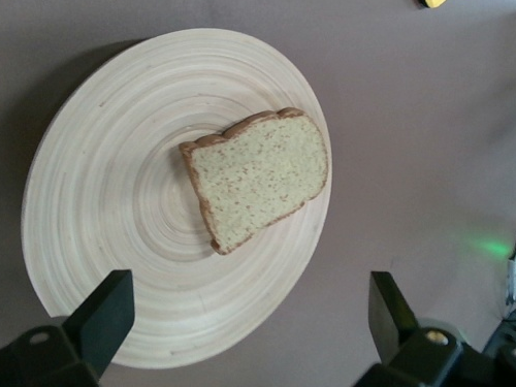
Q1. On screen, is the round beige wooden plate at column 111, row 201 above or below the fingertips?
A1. above

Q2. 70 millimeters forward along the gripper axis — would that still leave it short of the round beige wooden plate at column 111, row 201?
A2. yes

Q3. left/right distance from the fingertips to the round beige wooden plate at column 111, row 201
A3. left by 12.7 centimeters

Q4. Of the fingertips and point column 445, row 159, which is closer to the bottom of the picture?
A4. the fingertips

